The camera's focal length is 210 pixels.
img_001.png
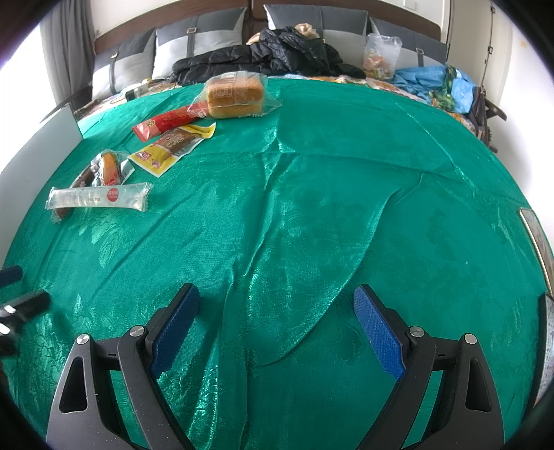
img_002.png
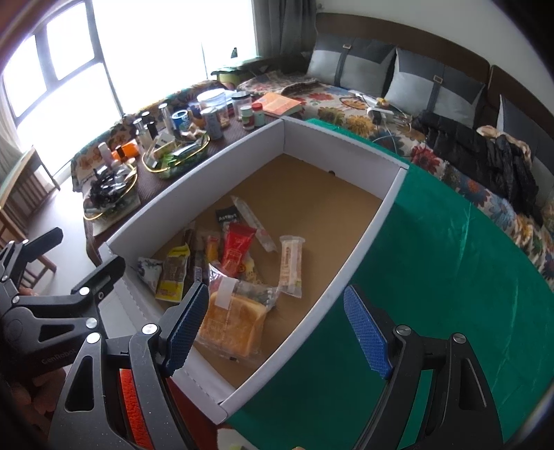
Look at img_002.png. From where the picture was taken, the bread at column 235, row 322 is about 24.5 cm away.
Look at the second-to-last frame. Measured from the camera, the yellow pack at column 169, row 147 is 20.8 cm away.
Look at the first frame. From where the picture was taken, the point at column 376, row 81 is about 76.4 cm away.
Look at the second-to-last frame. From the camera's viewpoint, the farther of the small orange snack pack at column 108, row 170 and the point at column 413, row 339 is the small orange snack pack at column 108, row 170.
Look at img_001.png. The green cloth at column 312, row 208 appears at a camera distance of 15.7 cm.
